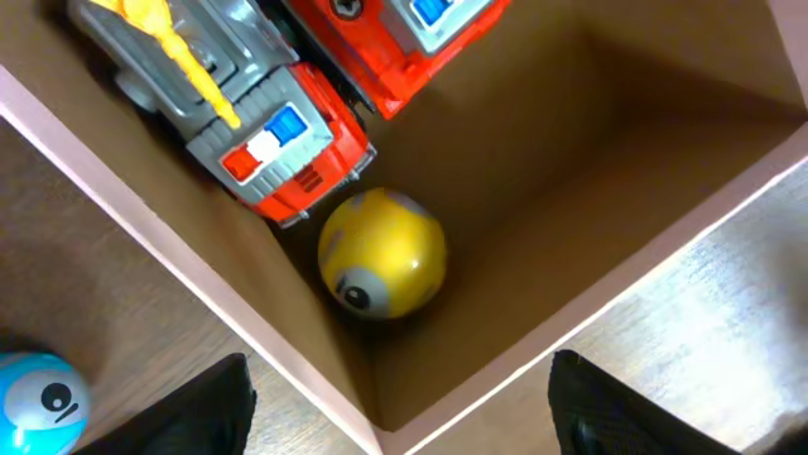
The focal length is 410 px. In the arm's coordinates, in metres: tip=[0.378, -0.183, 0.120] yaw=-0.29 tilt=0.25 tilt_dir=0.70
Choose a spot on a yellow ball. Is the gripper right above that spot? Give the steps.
Yellow ball: pixel (383, 240)
Where the gripper would land: (378, 265)
Offset right in the picture ≈ 0.002 m
Offset up in the picture ≈ 0.010 m
Picture right, in the arm's axes = (cos(yaw), sin(yaw)) = (cos(-0.29), sin(-0.29)) = (0.958, -0.286)
Picture up, in the arm's axes = (-sin(yaw), cos(yaw)) = (0.286, 0.958)
Move = offset right × picture right + offset up × picture up = 0.002 × (0.958, -0.286) + 0.010 × (0.286, 0.958) = (0.005, 0.009) m
Target = tip + move = (0.378, -0.183) + (0.005, 0.009) = (0.383, -0.174) m
Distance to move = √(0.005² + 0.009²) = 0.010 m
Lined up (within 0.02 m)? 0.010 < 0.02, so yes
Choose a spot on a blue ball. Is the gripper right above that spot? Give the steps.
Blue ball: pixel (43, 387)
Where the gripper would land: (378, 265)
Offset right in the picture ≈ -0.149 m
Offset up in the picture ≈ -0.059 m
Picture right, in the arm's axes = (cos(yaw), sin(yaw)) = (cos(-0.29), sin(-0.29)) = (0.958, -0.286)
Picture up, in the arm's axes = (-sin(yaw), cos(yaw)) = (0.286, 0.958)
Move = offset right × picture right + offset up × picture up = -0.149 × (0.958, -0.286) + (-0.059) × (0.286, 0.958) = (-0.160, -0.014) m
Target = tip + move = (0.378, -0.183) + (-0.160, -0.014) = (0.218, -0.197) m
Distance to move = √((-0.160)² + (-0.014)²) = 0.161 m
Lined up (within 0.02 m)? 0.161 ≥ 0.02, so no
